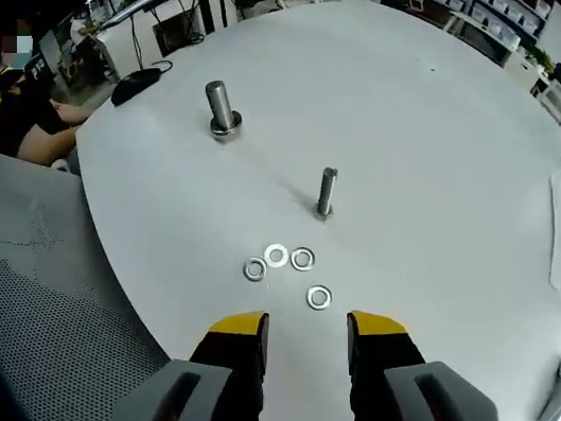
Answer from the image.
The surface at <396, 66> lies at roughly 0.305 metres from the camera.
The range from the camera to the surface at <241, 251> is 0.186 metres.
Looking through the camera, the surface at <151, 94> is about 0.313 metres away.
